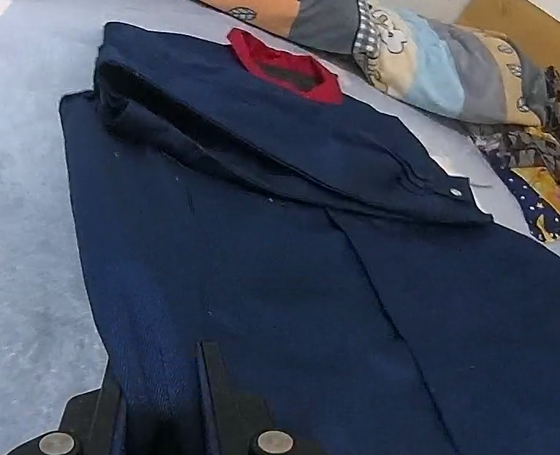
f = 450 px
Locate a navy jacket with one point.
(315, 277)
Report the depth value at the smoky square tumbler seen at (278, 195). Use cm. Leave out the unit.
No smoky square tumbler in view
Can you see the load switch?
No
